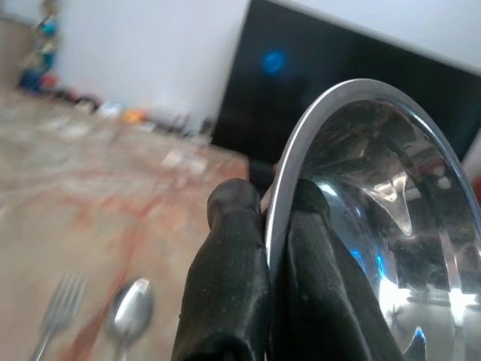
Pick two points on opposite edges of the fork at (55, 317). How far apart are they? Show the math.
True span: about 2.3 cm
Edge pixels: (45, 313), (68, 324)
Span in the image = sqrt((68 - 45)^2 + (324 - 313)^2) = 25 px
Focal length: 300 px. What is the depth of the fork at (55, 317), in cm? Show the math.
Depth = focal length * true span / span in the image = 300 * 2.3 / 25 = 27.6 cm
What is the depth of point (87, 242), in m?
0.355
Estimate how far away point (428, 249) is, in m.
0.162
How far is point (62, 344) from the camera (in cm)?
23.7
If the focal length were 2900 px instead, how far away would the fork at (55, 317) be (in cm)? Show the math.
Depth = focal length * true span / span in the image = 2900 * 2.3 / 25 = 266.8 cm
